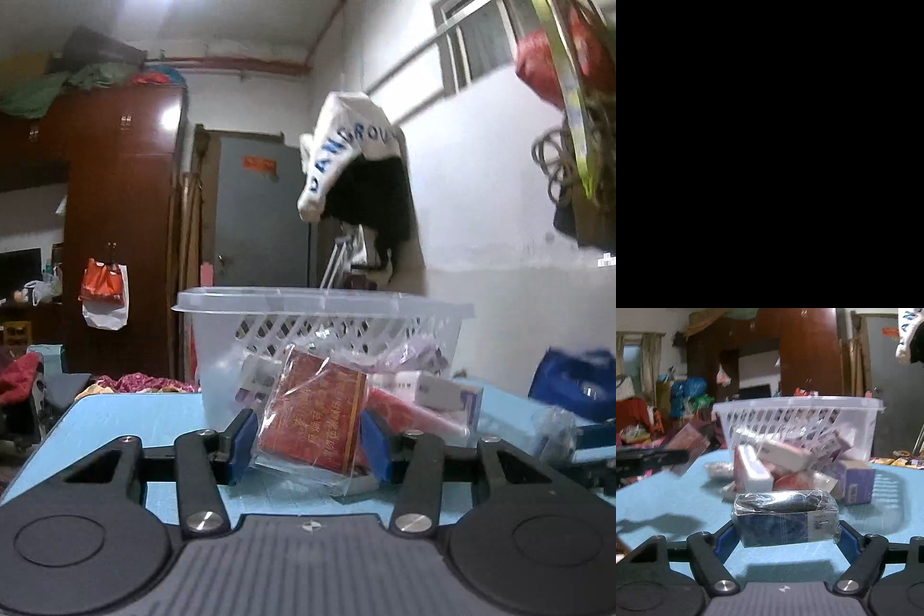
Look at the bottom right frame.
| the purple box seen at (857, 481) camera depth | 0.23 metres |
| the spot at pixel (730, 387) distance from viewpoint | 3.31 metres |
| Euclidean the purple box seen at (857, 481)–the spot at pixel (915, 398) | 2.55 metres |
